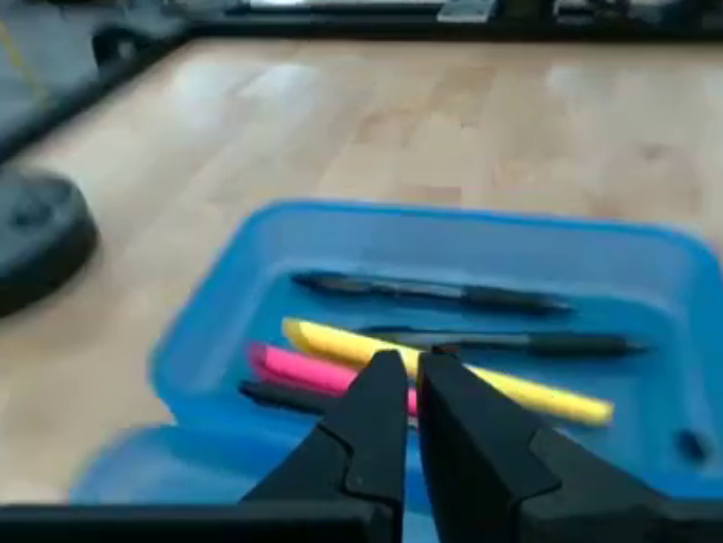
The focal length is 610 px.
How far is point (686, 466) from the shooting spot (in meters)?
0.232

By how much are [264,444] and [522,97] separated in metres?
0.417

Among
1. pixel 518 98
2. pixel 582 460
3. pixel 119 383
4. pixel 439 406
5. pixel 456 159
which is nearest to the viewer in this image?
pixel 582 460

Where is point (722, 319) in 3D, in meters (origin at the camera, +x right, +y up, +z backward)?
(0.149, -0.020, -0.256)

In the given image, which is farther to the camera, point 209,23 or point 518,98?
point 209,23

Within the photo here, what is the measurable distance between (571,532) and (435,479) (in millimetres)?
42

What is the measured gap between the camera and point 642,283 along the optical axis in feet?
1.016

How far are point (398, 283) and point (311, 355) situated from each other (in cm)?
6.6

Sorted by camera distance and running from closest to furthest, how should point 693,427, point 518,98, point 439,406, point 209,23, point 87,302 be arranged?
point 439,406 → point 693,427 → point 87,302 → point 518,98 → point 209,23

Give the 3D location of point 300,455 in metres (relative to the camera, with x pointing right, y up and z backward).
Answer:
(-0.007, -0.020, -0.068)

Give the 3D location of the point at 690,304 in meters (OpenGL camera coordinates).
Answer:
(0.155, -0.016, -0.292)

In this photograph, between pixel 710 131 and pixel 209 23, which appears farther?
pixel 209 23

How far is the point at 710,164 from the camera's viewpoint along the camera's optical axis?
41.7 centimetres

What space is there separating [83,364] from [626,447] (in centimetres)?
25.1

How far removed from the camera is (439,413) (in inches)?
3.45

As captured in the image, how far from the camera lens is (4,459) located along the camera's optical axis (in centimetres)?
25.9

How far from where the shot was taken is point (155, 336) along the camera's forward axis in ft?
1.036

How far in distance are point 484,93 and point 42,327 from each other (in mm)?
407

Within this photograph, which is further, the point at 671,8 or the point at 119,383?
the point at 671,8

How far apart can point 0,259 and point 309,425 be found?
0.676 feet

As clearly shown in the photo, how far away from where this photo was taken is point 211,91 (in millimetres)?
604

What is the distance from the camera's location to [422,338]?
0.932ft

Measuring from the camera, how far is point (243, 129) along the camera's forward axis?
52.0 cm
